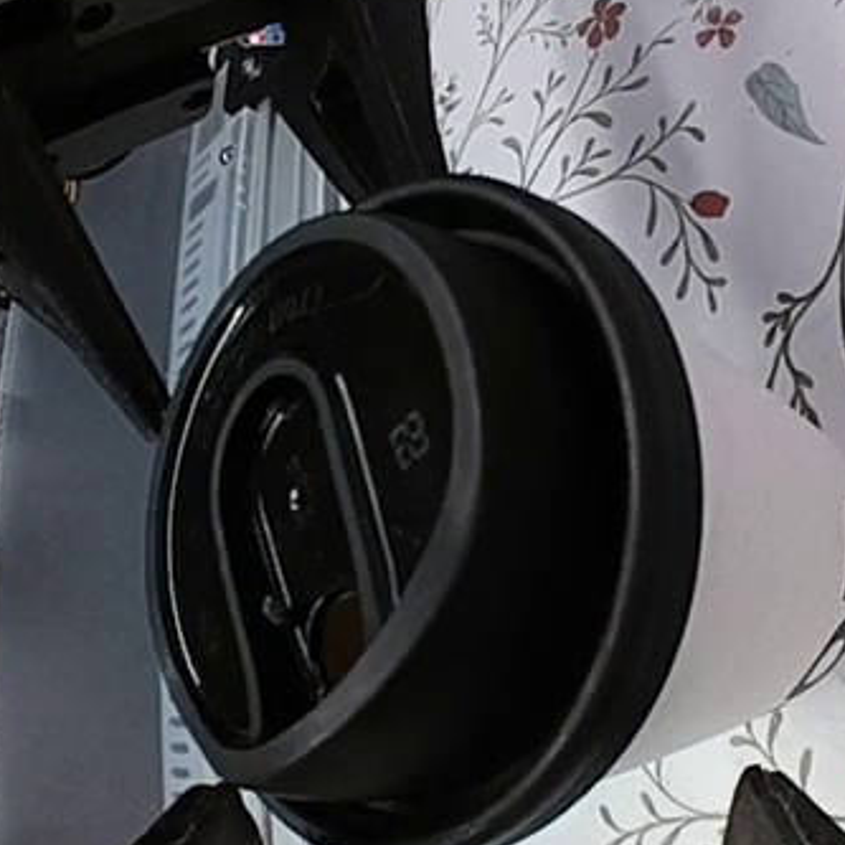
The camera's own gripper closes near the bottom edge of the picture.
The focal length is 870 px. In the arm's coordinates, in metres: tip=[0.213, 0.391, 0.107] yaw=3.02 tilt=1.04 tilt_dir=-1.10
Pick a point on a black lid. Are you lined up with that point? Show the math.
Black lid: pixel (336, 503)
Where the gripper would land, going straight down: (484, 825)
Error right in the image ≈ -0.005 m
Error up in the image ≈ 0.038 m
Image right, in the arm's axes = (cos(yaw), sin(yaw)) = (cos(3.02), sin(3.02)) = (-0.993, 0.121)
Image up, in the arm's axes = (-sin(yaw), cos(yaw)) = (-0.121, -0.993)
Move = error right × image right + error up × image up = -0.005 × (-0.993, 0.121) + 0.038 × (-0.121, -0.993) = (0.000, -0.038) m
Target = tip + move = (0.213, 0.391) + (0.000, -0.038) = (0.213, 0.353) m
Distance to move = √(0.000² + (-0.038)²) = 0.038 m
Lined up (within 0.02 m)? 0.038 ≥ 0.02, so no
